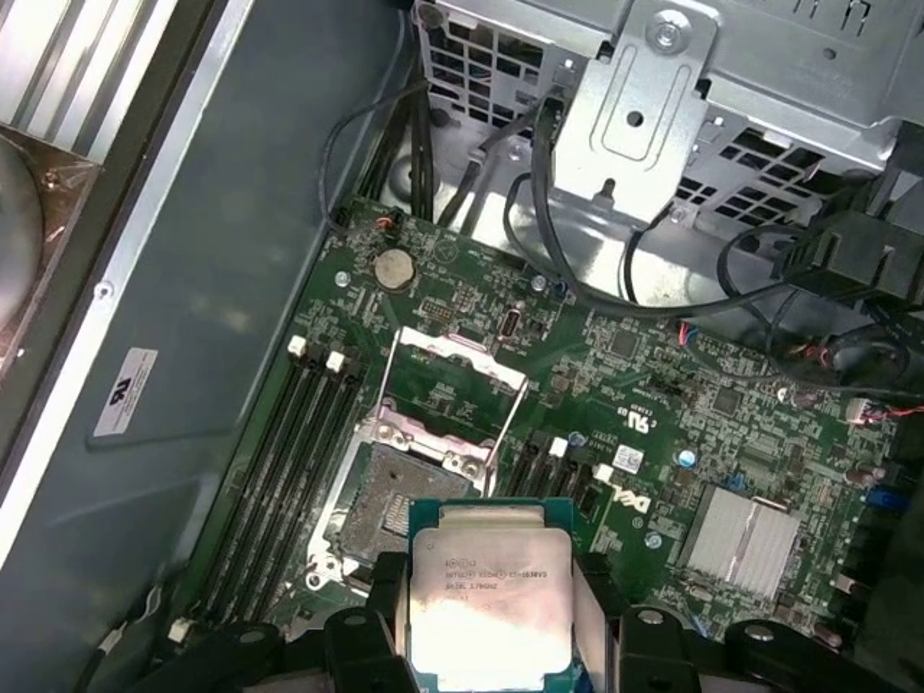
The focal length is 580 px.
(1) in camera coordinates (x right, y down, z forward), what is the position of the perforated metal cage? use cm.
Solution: (1.3, -12.7, 25.5)
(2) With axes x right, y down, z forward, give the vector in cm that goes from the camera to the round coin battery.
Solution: (-3.4, -4.4, 29.0)
